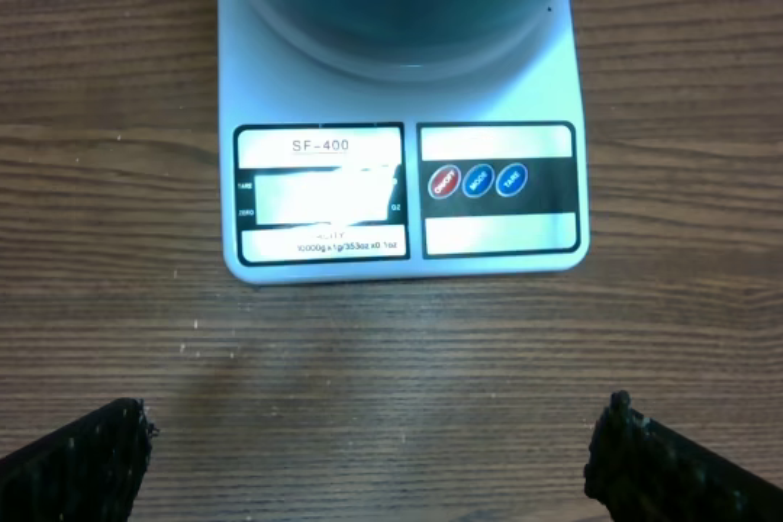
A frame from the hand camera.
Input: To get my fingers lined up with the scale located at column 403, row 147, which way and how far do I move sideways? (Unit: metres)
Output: Right 0.011 m.
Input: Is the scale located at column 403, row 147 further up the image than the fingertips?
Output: Yes.
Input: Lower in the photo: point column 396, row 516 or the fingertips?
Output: Point column 396, row 516.
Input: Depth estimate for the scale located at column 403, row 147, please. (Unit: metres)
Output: 0.193 m.
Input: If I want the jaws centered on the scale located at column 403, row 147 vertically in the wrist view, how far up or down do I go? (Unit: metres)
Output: Up 0.030 m.
